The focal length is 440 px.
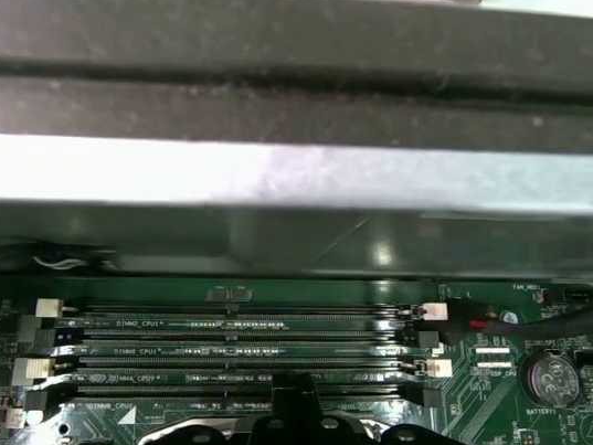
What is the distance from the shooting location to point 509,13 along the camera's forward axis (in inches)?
1.52

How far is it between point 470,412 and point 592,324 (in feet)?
0.238

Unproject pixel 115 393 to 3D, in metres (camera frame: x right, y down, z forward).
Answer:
(-0.068, 0.065, 0.162)

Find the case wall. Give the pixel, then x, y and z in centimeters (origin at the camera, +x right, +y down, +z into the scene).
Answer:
(275, 176), at (-0.2, -0.4, 3.5)

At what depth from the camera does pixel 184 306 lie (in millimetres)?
172

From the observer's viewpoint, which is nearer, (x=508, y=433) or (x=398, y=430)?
(x=398, y=430)

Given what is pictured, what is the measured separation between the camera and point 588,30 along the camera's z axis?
0.039 meters

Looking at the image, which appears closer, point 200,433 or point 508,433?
point 200,433

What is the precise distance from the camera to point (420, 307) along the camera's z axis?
171 mm

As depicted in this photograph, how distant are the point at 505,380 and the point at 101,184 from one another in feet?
0.640

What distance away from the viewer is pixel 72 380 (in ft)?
0.522

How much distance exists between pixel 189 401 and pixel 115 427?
0.093ft

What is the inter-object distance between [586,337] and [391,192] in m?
0.200

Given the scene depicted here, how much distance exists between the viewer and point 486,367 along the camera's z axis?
7.29 inches

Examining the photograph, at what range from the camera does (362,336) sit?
0.583ft

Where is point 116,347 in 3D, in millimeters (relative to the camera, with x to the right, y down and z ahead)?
(-69, 48, 165)

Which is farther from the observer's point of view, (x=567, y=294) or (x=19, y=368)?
(x=567, y=294)

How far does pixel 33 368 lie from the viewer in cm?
14.3
